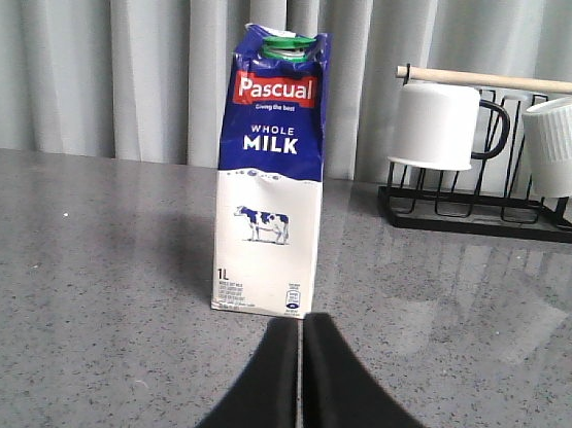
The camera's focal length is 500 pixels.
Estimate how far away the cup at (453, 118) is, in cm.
52.4
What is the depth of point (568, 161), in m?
0.55
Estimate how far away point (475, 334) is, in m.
0.38
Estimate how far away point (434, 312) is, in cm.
41.0
